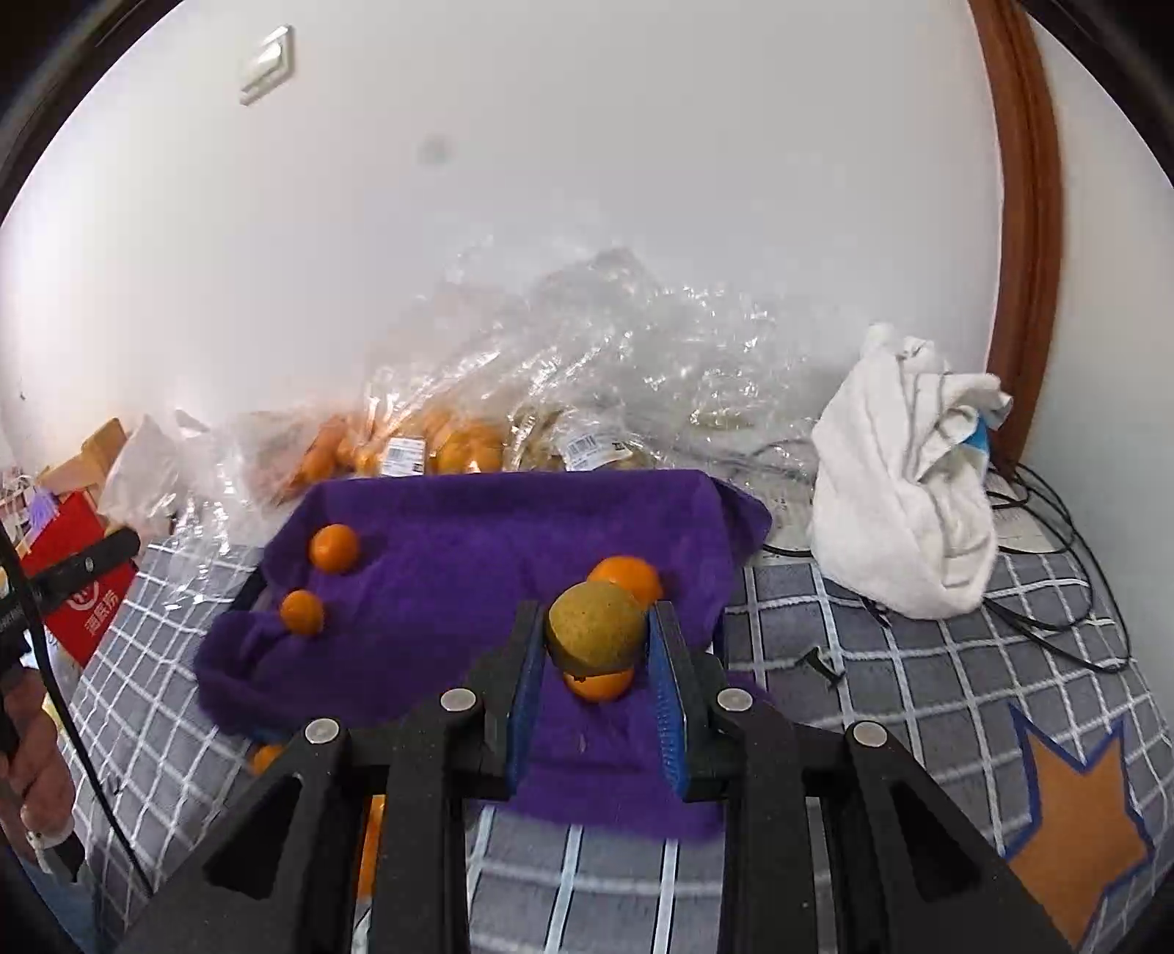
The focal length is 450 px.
- the small round yellow-green fruit at (596, 621) measured width: 2.5 centimeters.
- the purple towel at (454, 551) depth from viewpoint: 31.4 centimeters.
